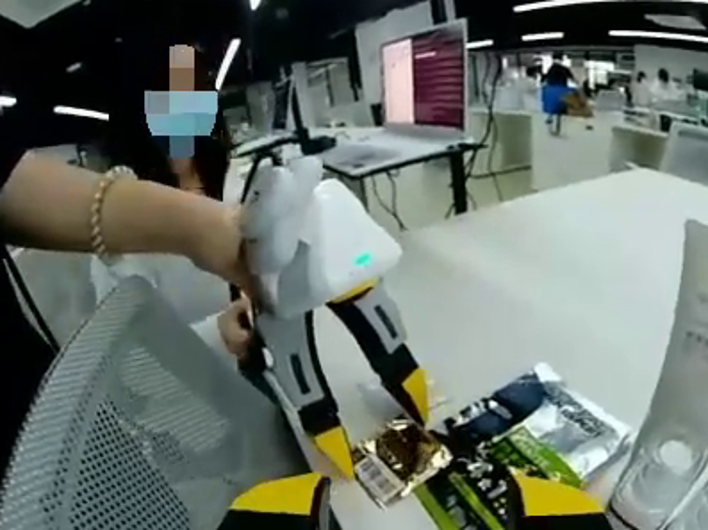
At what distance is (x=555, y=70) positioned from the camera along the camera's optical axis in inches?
115.46

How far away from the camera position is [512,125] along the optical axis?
3254mm

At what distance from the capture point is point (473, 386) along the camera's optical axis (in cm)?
30.1

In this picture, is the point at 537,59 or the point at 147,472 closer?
the point at 147,472

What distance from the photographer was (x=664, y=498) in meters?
0.082

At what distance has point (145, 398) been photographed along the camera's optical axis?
0.201 meters

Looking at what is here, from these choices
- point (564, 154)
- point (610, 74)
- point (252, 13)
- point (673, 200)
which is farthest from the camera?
point (610, 74)

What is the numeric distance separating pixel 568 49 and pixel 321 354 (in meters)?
5.421

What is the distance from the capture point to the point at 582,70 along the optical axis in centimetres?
389.1

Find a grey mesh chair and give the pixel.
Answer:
[113,466]

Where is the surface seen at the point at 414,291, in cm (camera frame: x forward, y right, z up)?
(46.6, 7.6, -3.3)

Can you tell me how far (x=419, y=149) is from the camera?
2.275ft

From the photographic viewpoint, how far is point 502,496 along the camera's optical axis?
7.63 inches

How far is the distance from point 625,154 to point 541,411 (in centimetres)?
256.7

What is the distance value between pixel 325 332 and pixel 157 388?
0.750 ft

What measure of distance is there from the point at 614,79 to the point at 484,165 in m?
2.519

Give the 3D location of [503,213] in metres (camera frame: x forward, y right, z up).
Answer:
(0.673, 0.282, 0.103)

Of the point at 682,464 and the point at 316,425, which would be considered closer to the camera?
the point at 682,464
